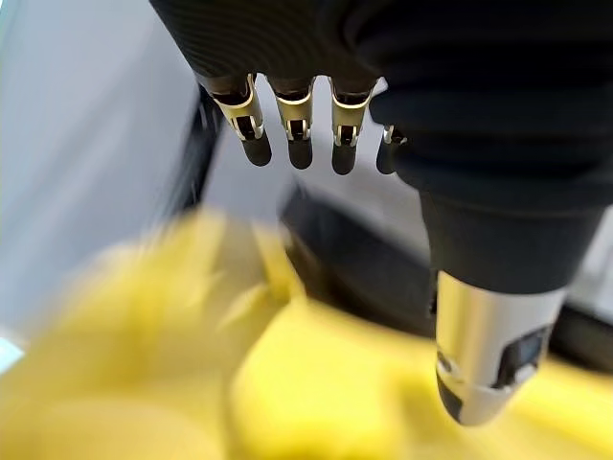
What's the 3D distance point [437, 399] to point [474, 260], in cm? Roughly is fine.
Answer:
13
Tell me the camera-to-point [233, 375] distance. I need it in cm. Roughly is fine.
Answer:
16
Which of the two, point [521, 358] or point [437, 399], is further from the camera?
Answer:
point [437, 399]
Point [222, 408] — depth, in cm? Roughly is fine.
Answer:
15
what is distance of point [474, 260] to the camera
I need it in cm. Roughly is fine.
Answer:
6
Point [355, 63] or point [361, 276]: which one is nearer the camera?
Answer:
point [355, 63]
